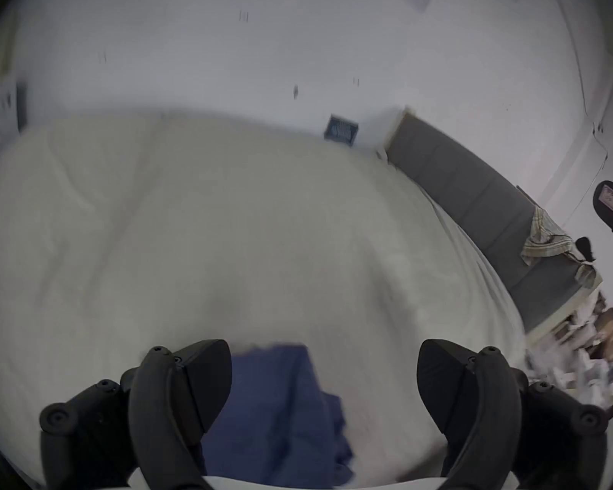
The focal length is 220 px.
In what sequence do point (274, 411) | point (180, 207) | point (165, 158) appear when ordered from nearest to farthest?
point (274, 411) < point (180, 207) < point (165, 158)

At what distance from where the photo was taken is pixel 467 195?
66.4cm

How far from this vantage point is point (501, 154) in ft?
4.70

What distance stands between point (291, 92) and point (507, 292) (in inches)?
47.11

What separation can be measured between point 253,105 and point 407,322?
103.9cm

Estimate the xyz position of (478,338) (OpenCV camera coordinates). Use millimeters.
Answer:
(407, 229, 379)

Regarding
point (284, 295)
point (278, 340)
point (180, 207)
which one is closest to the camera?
point (278, 340)

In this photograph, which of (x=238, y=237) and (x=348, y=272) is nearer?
(x=238, y=237)

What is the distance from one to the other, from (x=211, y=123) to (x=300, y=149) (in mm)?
376

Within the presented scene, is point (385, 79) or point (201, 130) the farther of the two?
point (385, 79)

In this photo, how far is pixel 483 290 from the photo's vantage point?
503 mm

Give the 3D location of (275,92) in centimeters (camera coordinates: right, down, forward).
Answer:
(-15.6, -70.4, 84.1)

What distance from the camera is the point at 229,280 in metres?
0.32

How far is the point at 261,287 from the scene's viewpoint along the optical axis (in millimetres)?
334

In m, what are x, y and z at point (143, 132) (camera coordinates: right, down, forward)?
(-0.540, -0.359, 0.522)

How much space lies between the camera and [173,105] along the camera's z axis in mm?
740

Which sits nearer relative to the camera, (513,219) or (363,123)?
(513,219)

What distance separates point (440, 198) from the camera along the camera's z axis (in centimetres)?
77.8

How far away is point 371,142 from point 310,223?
95.9 centimetres

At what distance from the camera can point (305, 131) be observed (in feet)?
3.37

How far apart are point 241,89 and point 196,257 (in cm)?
86.4

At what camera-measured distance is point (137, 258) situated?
0.911 feet

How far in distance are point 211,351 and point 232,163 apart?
562 mm
